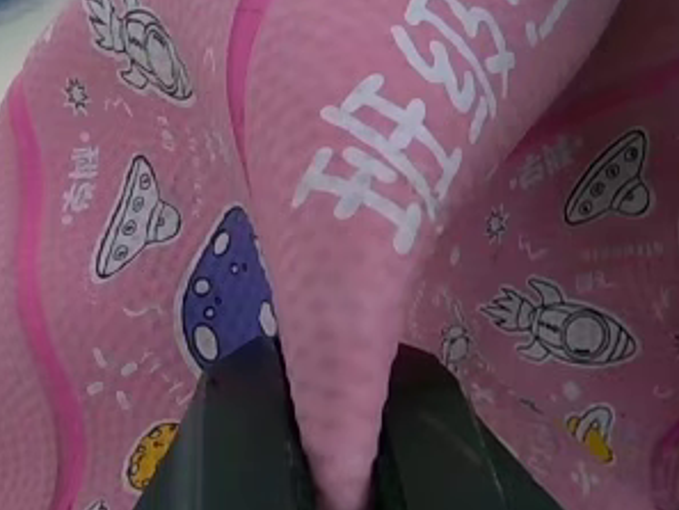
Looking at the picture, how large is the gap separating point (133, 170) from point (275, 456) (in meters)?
0.07

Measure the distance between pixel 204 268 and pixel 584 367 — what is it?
68mm

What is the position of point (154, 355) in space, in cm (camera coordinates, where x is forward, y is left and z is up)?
(11.7, 2.4, -1.3)

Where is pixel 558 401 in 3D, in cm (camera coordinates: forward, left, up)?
(14.8, -3.4, -2.3)

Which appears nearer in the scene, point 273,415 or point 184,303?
point 273,415

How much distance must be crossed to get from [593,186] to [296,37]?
7.9 centimetres

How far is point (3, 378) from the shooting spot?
12.7cm

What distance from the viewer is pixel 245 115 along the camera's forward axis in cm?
8.2

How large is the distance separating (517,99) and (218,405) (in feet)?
0.14

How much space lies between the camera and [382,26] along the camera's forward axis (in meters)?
0.08

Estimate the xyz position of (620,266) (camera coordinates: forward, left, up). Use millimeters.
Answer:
(151, -44, -2)

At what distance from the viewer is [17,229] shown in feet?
0.44

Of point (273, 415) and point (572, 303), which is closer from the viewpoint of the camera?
point (273, 415)

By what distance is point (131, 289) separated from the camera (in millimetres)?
122

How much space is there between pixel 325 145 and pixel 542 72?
0.100ft

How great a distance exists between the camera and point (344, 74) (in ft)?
0.26

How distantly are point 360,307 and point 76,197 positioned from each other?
74 millimetres

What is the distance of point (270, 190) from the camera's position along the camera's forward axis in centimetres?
7.6

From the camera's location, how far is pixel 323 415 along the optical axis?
6.8 centimetres

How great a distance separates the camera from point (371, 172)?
7.4cm

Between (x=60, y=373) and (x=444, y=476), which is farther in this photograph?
(x=60, y=373)
